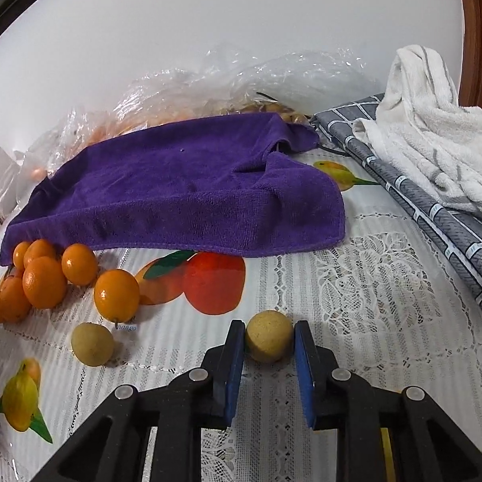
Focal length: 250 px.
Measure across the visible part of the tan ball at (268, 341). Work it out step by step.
Real span ≈ 2.5 cm
Endpoints: (266, 362), (272, 310)
Span in pixels = sqrt((272 - 266)^2 + (362 - 310)^2) = 52 px
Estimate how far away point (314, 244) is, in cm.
16.2
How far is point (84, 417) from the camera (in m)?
0.090
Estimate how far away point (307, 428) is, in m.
0.095
